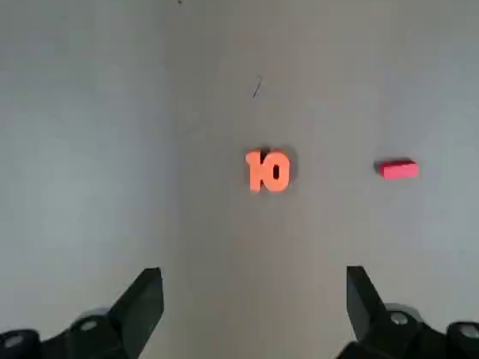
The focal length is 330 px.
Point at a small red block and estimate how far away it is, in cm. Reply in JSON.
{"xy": [398, 170], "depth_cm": 30.3}
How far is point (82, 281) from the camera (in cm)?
34.7
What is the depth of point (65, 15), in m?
0.29
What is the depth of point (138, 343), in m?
0.12
